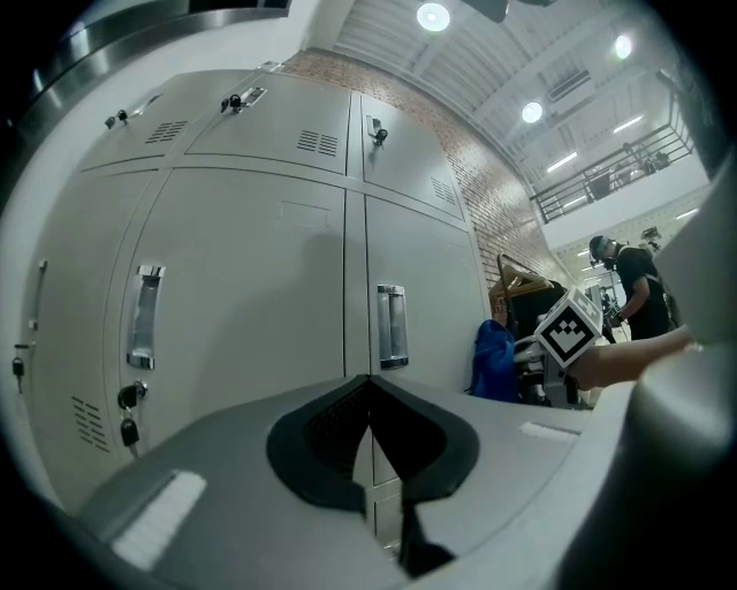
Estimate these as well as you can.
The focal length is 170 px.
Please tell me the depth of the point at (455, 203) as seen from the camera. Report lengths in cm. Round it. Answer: It's 38cm away.
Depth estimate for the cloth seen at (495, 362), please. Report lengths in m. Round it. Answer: The cloth seen at (495, 362) sits about 0.23m away.
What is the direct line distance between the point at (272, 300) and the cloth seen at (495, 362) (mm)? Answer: ~324mm
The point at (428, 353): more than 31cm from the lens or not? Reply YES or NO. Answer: NO
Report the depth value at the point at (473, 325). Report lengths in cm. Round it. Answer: 29cm or so.
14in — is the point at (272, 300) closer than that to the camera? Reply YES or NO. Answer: YES
